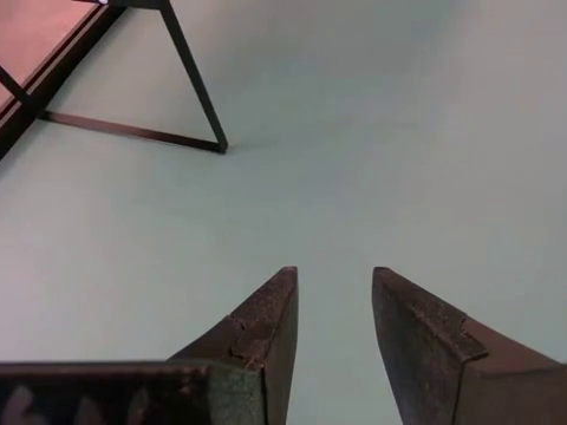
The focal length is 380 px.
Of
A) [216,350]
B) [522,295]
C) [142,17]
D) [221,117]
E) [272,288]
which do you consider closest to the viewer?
[216,350]

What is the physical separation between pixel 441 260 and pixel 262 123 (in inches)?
7.55

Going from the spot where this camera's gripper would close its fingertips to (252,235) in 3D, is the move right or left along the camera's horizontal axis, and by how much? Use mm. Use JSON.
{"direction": "left", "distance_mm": 38}

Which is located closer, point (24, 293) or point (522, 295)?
point (522, 295)

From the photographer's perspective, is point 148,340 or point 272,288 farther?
point 148,340

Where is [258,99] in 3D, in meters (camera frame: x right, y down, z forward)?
(-0.024, -0.107, 0.364)

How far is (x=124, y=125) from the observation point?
1.198ft

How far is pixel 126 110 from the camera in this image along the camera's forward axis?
1.236ft

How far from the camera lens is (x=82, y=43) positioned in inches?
16.70

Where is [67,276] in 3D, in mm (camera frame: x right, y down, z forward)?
(-161, 48, 292)

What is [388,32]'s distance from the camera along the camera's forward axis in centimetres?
39.3

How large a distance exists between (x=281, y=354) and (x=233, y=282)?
0.20 meters

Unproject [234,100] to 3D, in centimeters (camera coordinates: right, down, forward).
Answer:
(-4.6, -10.6, 36.7)

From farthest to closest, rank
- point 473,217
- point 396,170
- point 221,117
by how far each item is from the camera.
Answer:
point 221,117 > point 396,170 > point 473,217

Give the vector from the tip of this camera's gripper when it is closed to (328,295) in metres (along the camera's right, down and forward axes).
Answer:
(0.016, 0.036, 0.149)

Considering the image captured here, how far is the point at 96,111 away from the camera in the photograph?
0.38 meters

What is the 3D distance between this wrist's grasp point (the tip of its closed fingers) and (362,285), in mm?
158

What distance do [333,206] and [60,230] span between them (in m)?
0.22

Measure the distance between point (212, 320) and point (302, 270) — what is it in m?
0.07

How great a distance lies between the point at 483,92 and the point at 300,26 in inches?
7.99

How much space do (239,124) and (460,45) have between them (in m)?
0.23

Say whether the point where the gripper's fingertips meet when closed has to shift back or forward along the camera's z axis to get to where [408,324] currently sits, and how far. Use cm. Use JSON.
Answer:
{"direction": "back", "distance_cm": 3.2}

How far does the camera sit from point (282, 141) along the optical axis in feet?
1.10

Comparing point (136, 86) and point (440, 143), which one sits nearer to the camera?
point (440, 143)

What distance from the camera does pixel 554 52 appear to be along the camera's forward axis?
35.0 centimetres

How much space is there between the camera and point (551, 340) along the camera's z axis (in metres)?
0.23

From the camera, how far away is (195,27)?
43.5cm
